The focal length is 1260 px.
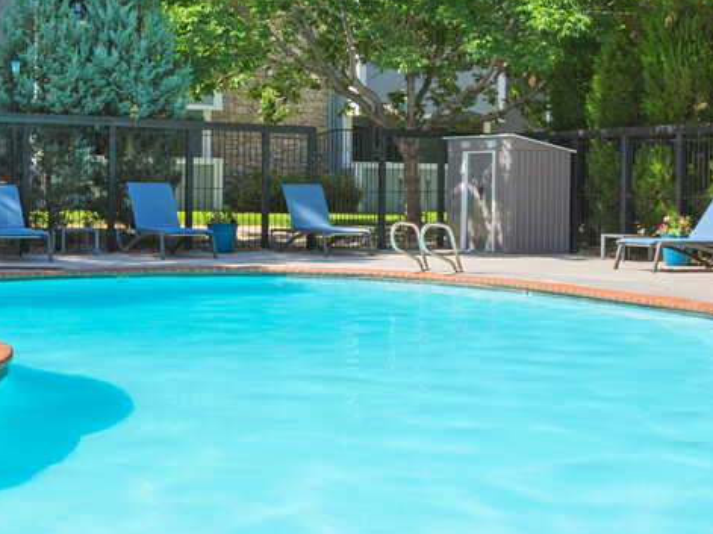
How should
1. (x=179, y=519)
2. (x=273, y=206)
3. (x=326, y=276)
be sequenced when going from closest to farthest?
1. (x=179, y=519)
2. (x=326, y=276)
3. (x=273, y=206)

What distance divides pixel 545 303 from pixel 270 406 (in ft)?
17.4

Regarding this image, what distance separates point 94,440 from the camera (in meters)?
6.97

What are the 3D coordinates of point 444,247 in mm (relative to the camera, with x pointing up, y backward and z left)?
(310, -19121, -1336)

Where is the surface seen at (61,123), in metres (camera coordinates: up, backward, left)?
(1.92, -16.72, 3.93)

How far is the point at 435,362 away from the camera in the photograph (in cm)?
951

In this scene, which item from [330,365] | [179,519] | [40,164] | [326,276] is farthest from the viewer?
[40,164]

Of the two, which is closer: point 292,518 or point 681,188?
point 292,518

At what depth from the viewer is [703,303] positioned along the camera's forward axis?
1099cm

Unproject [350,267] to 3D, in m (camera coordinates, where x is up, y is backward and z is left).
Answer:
(0.01, -15.15, 0.07)

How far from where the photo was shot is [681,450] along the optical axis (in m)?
6.80

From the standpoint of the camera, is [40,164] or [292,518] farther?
[40,164]

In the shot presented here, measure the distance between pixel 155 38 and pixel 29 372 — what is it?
10903 millimetres

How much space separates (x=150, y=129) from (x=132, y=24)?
1.61m

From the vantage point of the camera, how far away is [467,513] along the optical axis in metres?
5.71

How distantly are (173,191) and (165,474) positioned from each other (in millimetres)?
12400

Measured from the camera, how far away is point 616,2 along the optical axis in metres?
19.8

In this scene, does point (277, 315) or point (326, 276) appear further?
point (326, 276)

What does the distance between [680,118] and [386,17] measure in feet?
15.1

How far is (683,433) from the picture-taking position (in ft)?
23.5

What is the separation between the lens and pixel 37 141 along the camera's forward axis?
17.8 meters

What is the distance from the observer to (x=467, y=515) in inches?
224

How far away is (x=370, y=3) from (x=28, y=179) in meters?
5.61
